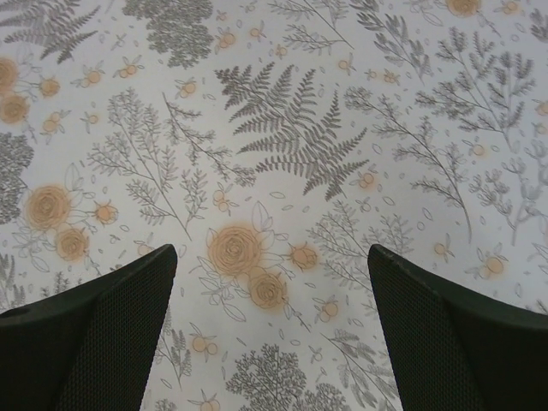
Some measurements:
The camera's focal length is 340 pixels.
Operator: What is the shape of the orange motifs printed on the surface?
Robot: Round, with concentric rings
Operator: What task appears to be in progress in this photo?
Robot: No clear task is under way, as the open gripper is merely positioned above a bare patterned surface.
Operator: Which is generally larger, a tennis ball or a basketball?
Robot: A basketball is generally larger than a tennis ball.
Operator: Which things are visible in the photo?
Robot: Two dark gripper fingers and a botanical-patterned surface
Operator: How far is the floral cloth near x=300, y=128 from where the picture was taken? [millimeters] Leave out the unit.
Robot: 288
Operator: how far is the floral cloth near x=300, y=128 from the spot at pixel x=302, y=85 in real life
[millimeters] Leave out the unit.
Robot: 41
